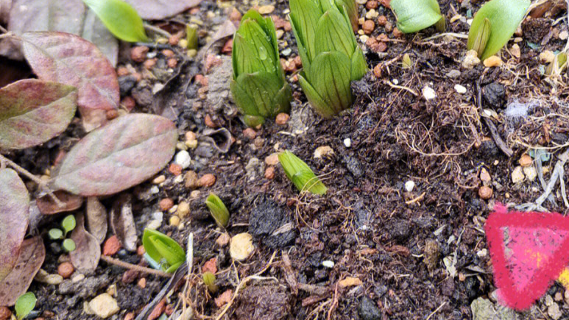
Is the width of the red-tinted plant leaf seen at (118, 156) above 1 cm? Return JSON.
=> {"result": true}
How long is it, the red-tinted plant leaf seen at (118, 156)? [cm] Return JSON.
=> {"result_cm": 6.2}
